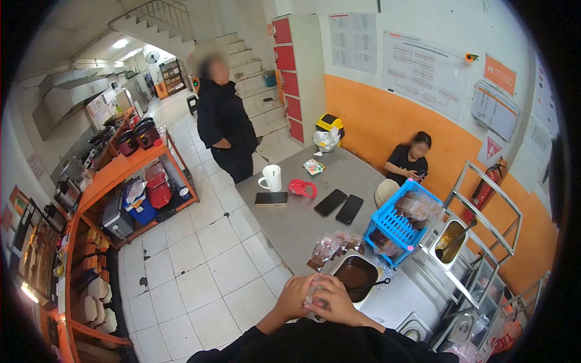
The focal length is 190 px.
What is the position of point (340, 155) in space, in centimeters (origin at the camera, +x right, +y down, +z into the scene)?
(38.9, -15.8, 114.0)

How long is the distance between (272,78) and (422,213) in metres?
2.934

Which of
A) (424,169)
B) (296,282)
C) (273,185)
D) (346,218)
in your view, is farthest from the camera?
(424,169)

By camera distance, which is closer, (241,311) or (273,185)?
(273,185)

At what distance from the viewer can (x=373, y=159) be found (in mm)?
1937

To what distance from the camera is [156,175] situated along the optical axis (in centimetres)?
182.3

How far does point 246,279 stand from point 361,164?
48.38 inches

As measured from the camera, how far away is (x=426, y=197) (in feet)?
1.945

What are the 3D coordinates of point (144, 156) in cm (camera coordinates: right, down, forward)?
(-135.4, -24.0, 148.9)

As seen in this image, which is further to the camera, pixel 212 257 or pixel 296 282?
pixel 212 257

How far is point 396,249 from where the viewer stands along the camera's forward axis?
59.2 centimetres

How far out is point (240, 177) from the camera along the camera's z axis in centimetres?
154.6

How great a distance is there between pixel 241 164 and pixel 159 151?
87.3 centimetres

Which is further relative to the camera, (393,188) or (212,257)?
(212,257)

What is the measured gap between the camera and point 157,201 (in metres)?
1.725

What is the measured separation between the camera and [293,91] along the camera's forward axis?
2045 millimetres

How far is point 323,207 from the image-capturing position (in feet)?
2.798

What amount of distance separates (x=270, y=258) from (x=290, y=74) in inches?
75.11

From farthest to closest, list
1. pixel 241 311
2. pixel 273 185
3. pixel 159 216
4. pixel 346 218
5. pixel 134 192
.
pixel 159 216 → pixel 134 192 → pixel 241 311 → pixel 273 185 → pixel 346 218

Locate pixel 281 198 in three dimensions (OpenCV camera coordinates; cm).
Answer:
(1.0, 9.4, 100.2)

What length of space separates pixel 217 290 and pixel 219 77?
163.0 cm

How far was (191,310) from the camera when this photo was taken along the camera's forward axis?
3.740 feet

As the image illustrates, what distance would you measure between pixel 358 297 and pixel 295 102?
2177 mm
